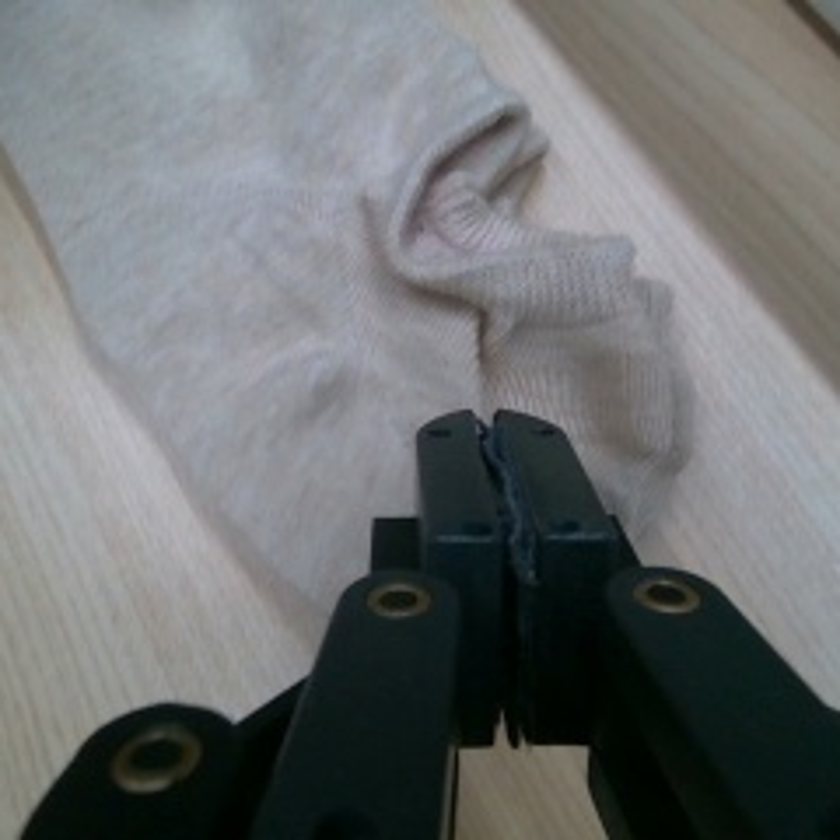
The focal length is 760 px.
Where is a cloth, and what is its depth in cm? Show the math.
Pixel: (274, 152)
Edge pixels: (95, 351), (540, 153)
Apparent size = sqrt((540 - 95)**2 + (351 - 153)**2) = 487 px
True size ~ 9.1 cm
Distance from the camera = focal length * true size / apparent size = 760 * 9.1 / 487 = 14.2 cm
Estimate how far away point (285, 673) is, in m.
0.123
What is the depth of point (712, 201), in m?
0.141
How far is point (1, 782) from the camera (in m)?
0.120
